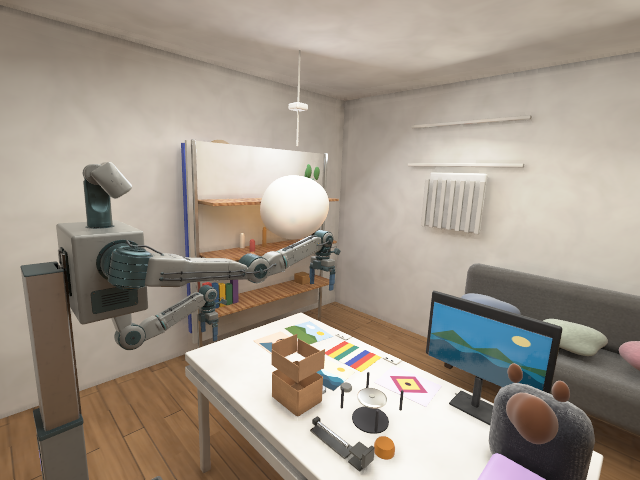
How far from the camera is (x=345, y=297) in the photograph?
4505 mm

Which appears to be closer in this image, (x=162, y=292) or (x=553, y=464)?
(x=553, y=464)

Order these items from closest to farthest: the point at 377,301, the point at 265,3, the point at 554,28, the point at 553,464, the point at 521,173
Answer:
1. the point at 553,464
2. the point at 265,3
3. the point at 554,28
4. the point at 521,173
5. the point at 377,301

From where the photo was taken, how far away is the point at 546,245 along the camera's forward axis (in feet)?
9.19

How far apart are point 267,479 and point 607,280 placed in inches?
110.05

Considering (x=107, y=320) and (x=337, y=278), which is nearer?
(x=107, y=320)

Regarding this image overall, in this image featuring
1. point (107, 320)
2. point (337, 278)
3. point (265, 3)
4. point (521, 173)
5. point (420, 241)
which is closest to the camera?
point (265, 3)

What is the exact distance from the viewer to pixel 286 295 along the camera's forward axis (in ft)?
9.95

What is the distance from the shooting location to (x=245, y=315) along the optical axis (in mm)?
3115

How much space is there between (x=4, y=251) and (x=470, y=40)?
3367 mm

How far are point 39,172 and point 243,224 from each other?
1.43m

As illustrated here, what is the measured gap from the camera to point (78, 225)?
3.618 ft

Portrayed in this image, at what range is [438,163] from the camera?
331.6 centimetres

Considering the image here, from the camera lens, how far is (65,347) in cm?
102.9

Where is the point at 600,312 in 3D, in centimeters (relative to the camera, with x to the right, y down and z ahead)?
(197.2, 51.0, 233.5)

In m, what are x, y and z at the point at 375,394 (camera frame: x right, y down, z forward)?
(0.227, 0.632, 1.358)

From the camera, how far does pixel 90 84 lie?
91.95 inches

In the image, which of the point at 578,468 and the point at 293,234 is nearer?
the point at 578,468

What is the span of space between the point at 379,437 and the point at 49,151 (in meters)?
2.64

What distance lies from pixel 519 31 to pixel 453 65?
68.6cm

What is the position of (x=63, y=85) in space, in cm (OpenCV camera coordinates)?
(-172.6, -103.9, 223.4)

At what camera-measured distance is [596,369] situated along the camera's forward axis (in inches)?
83.55

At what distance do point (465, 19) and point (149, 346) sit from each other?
3383 mm
